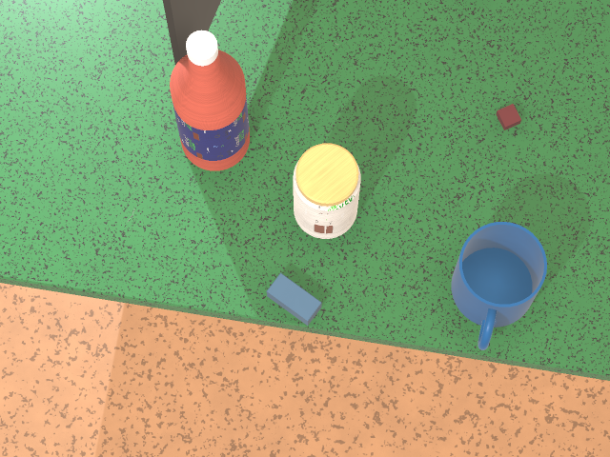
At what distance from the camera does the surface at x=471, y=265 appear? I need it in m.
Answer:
2.05 m.
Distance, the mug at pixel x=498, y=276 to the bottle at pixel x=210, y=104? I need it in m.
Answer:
0.39 m.
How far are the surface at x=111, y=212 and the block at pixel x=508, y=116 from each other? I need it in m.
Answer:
0.45 m.
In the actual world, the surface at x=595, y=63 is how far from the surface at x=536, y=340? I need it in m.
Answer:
0.32 m.
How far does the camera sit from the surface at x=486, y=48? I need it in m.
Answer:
2.12 m.
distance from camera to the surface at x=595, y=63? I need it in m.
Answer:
2.11 m.
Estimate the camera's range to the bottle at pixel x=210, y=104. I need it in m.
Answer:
1.88 m.
